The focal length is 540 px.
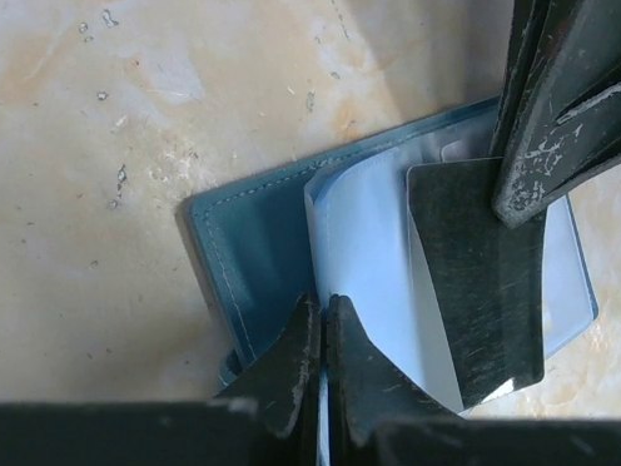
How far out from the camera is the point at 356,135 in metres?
0.172

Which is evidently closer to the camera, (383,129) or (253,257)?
(253,257)

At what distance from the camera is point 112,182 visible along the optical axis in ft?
0.434

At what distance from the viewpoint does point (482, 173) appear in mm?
177

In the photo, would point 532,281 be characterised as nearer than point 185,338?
No

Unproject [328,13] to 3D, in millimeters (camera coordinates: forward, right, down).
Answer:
(167, 6, -68)

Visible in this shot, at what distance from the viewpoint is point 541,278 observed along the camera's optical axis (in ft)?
0.631

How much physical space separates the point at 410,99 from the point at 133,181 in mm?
98

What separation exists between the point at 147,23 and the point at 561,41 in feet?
0.365

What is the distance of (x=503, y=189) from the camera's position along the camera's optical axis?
0.172 metres

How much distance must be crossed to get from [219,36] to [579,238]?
0.560 ft

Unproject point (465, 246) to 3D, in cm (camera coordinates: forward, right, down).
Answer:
(17.8, 5.1, 0.4)

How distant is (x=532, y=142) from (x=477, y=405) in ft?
0.296

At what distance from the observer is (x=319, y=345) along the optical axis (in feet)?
0.365

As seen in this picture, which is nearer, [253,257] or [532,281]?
[253,257]

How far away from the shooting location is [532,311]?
18.9 cm

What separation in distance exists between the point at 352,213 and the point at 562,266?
0.110 metres

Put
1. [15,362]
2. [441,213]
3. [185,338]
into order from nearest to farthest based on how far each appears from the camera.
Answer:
[15,362] < [185,338] < [441,213]

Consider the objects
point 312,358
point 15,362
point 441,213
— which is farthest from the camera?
point 441,213

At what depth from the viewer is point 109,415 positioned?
34mm

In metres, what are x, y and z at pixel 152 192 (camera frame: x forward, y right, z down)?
(0.137, -0.040, -0.010)

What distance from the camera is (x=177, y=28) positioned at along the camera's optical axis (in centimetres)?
14.2

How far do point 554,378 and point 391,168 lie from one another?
0.411ft
